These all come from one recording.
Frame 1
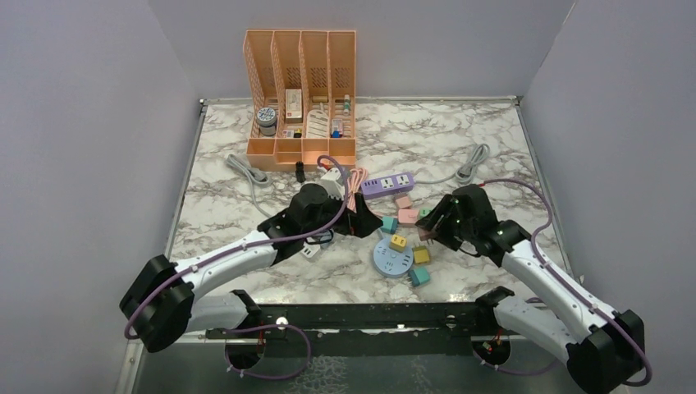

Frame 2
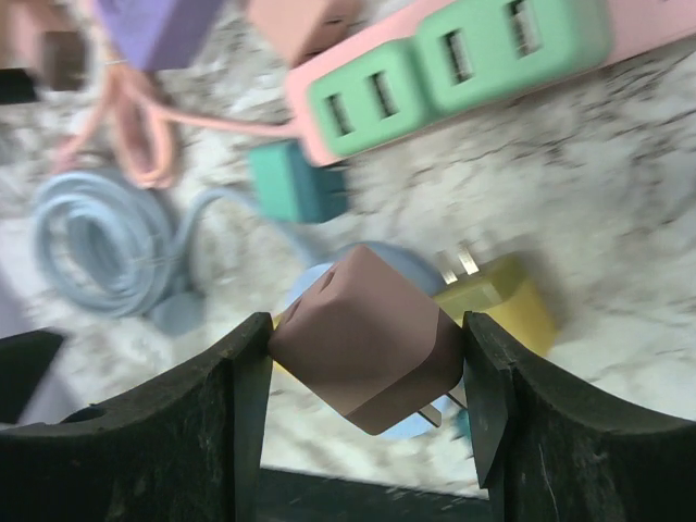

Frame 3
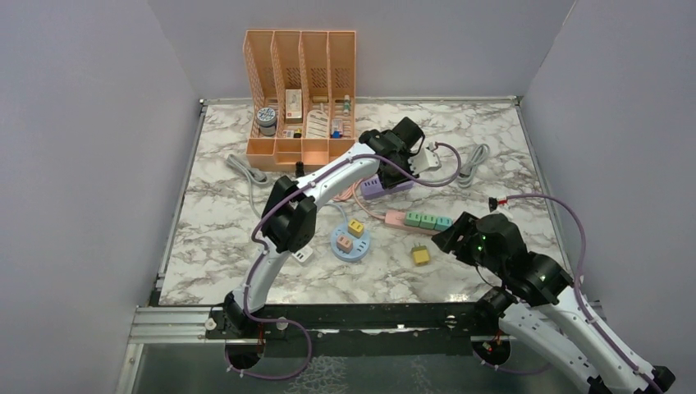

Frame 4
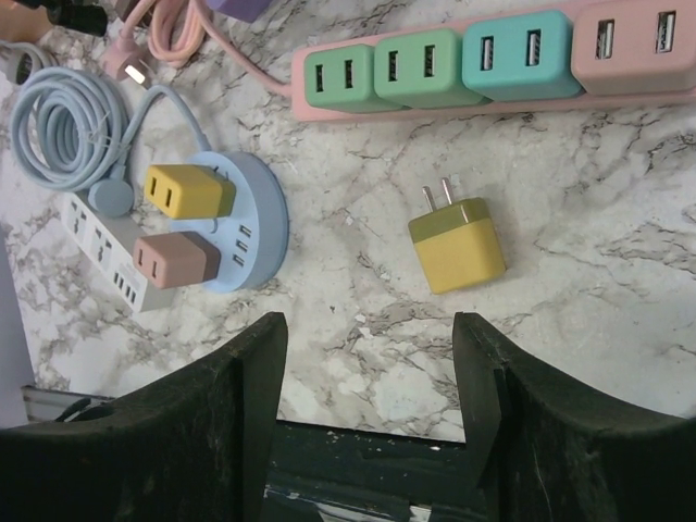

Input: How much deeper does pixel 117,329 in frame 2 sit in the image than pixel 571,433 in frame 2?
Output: about 45.6 cm
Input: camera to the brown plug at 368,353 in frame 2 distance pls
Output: about 12.7 cm
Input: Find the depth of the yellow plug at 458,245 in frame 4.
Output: about 24.7 cm
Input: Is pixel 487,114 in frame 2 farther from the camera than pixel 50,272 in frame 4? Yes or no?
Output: no
